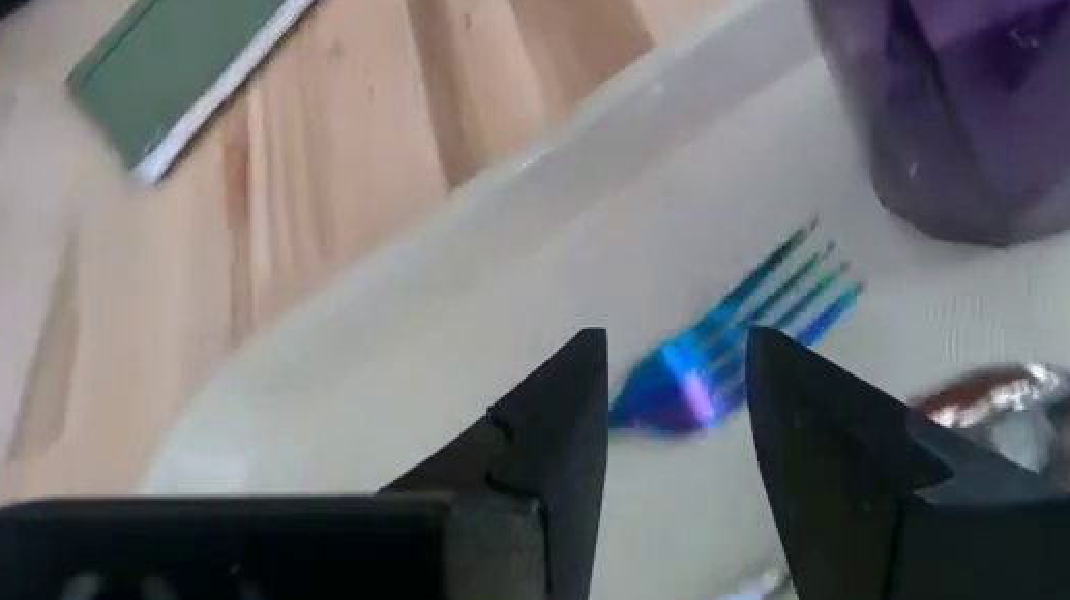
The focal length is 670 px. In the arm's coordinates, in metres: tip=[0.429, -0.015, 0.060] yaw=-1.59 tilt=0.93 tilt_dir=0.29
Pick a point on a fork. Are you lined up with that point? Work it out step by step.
Fork: at (684, 390)
Where the gripper would land if lowered straight down: (773, 436)
Gap right in the image ≈ -0.020 m
Gap up in the image ≈ 0.013 m
Image right, in the arm's axes = (cos(yaw), sin(yaw)) = (cos(-1.59), sin(-1.59)) = (-0.019, -1.000)
Image up, in the arm's axes = (-sin(yaw), cos(yaw)) = (1.000, -0.019)
Move = gap right × image right + gap up × image up = -0.020 × (-0.019, -1.000) + 0.013 × (1.000, -0.019) = (0.013, 0.020) m
Goal = tip + move = (0.429, -0.015) + (0.013, 0.020) = (0.442, 0.005) m
Length of the move = √(0.013² + 0.020²) = 0.024 m
Lined up (within 0.02 m)? 0.024 ≥ 0.02, so no
